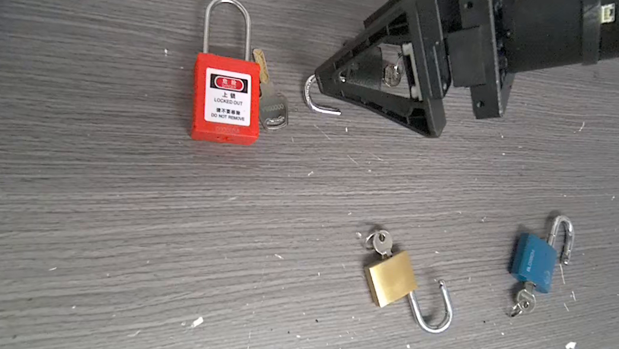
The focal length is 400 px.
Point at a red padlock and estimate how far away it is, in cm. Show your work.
Pixel: (225, 110)
Endpoints: (194, 68), (259, 72)
Apparent span = sqrt((259 - 194)^2 + (72 - 68)^2) = 65 px
Real span ≈ 3.9 cm
Distance = focal length * real span / apparent span = 400 * 3.9 / 65 = 24.0 cm
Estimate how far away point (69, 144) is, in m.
0.222
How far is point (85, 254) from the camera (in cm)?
21.8
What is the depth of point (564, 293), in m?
0.351
